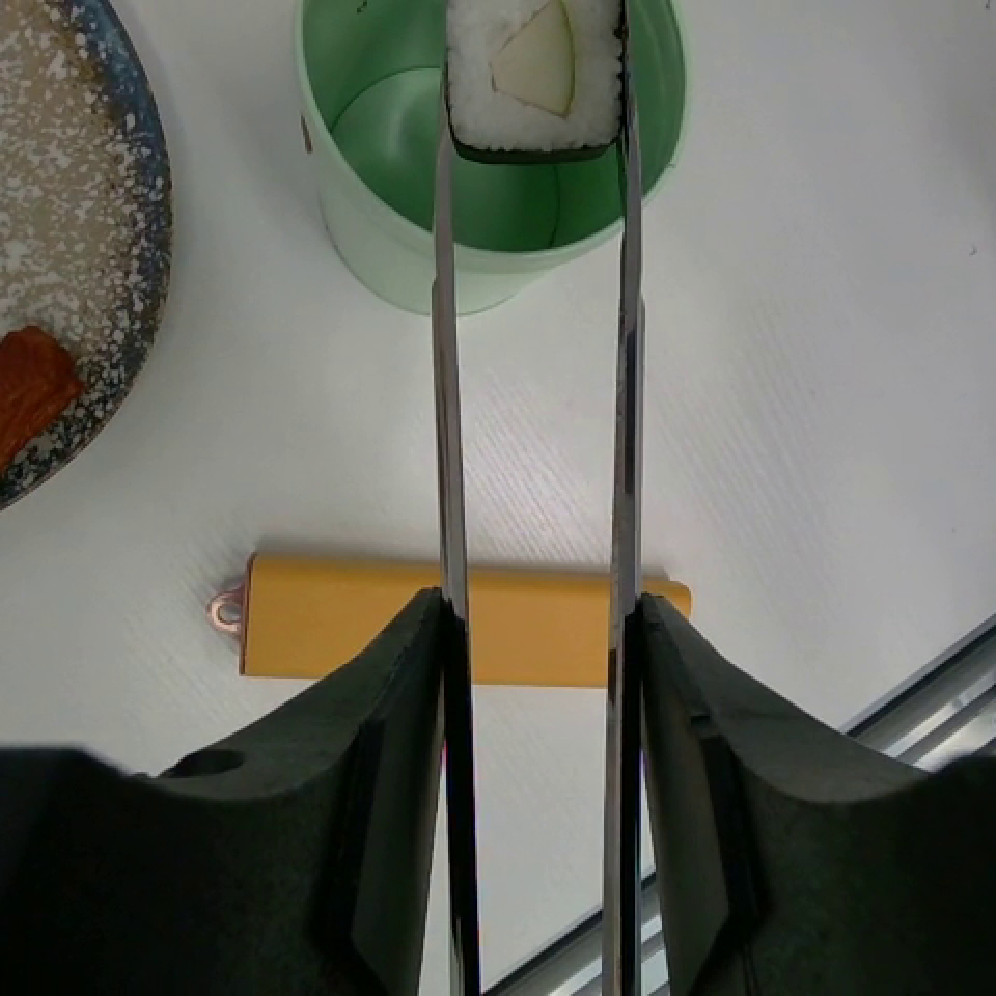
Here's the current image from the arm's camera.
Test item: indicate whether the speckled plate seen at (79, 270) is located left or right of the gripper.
left

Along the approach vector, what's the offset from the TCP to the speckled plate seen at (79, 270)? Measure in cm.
19.5

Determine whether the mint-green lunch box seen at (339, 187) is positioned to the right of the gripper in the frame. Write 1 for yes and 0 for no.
0

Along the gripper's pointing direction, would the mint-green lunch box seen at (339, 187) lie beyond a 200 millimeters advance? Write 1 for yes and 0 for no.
0

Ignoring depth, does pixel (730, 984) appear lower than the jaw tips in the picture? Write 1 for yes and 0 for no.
1

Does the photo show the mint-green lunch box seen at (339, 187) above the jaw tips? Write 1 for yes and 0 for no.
1

